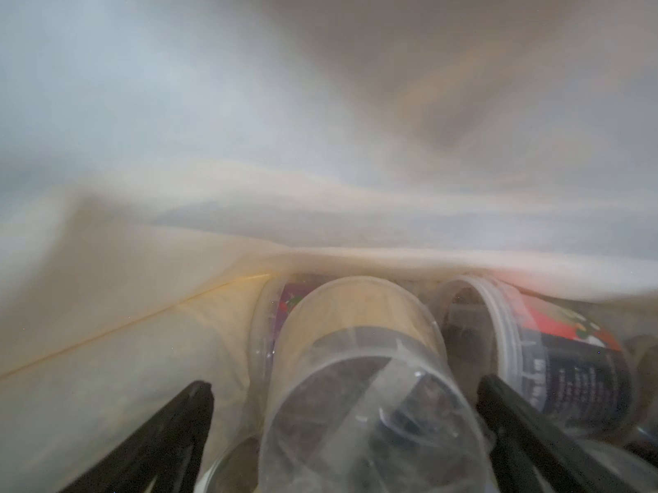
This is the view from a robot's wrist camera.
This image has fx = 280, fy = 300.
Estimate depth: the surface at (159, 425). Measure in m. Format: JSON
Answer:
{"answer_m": 0.078}
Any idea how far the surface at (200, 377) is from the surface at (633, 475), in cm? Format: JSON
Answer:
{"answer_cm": 19.5}
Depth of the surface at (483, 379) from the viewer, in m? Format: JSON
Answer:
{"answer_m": 0.092}
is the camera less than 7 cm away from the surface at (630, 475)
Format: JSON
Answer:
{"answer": false}
